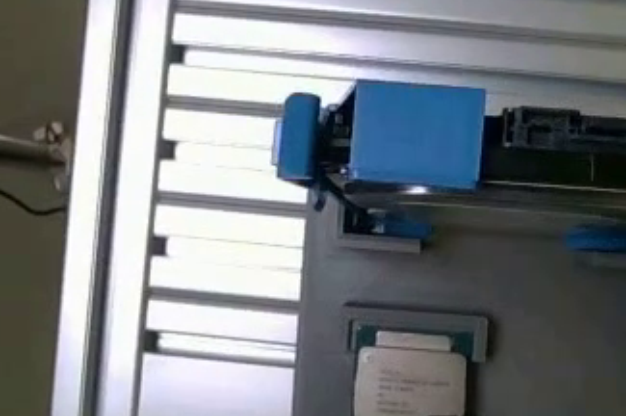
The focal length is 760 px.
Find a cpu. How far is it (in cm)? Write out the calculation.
Pixel: (411, 386)
Endpoints: (353, 402), (467, 402)
Span in pixels = 467 − 353 = 114 px
Actual span ≈ 4.3 cm
Distance = focal length × actual span / span in pixels = 760 × 4.3 / 114 = 28.7 cm
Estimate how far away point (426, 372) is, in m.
0.285
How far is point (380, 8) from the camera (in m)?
0.305
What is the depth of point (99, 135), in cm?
30.8
